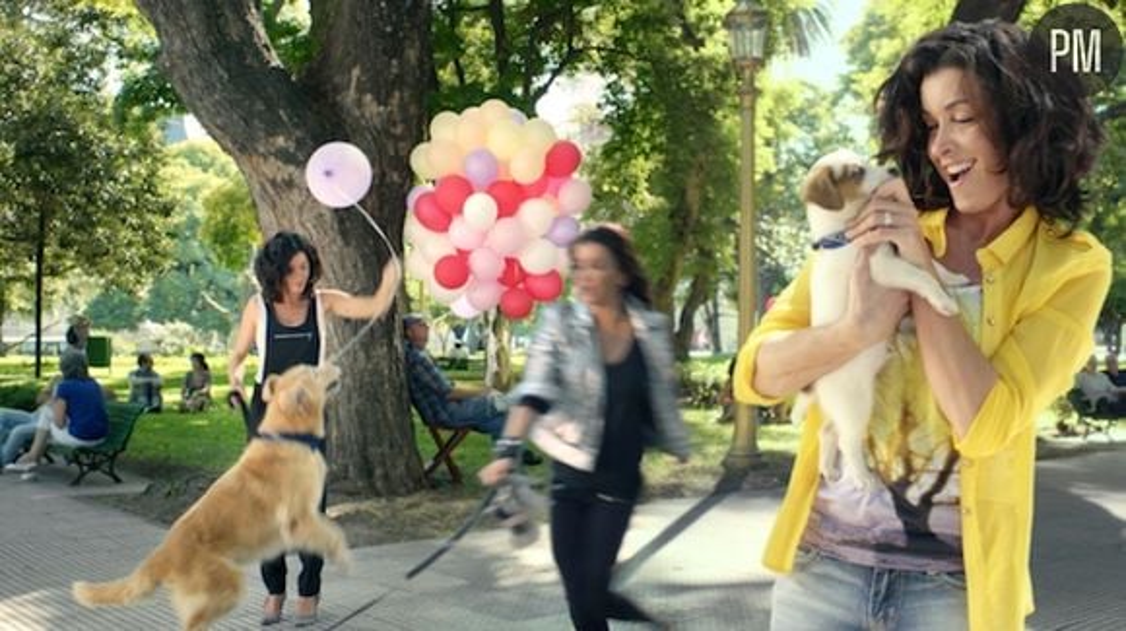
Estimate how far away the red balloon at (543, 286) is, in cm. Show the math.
Edge pixels: (524, 286), (563, 286)
True size ≈ 23.0 cm
Size in the image = 563 - 524 = 39 px
Focal length ≈ 1240 px
Depth = focal length * true size / size in the image = 1240 * 23.0 / 39 = 731.3 cm
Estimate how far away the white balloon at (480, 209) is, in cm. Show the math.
Edge pixels: (481, 192), (481, 231)
True size ≈ 22.8 cm
Size in the image = 231 - 192 = 39 px
Depth = focal length * true size / size in the image = 1240 * 22.8 / 39 = 724.9 cm
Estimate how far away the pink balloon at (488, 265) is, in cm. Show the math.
Edge pixels: (469, 263), (504, 263)
True size ≈ 21.0 cm
Size in the image = 504 - 469 = 35 px
Depth = focal length * true size / size in the image = 1240 * 21.0 / 35 = 744.0 cm
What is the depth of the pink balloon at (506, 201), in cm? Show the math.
Edge pixels: (497, 180), (513, 214)
True size ≈ 22.2 cm
Size in the image = sqrt((513 - 497)^2 + (214 - 180)^2) = 38 px
Depth = focal length * true size / size in the image = 1240 * 22.2 / 38 = 724.4 cm
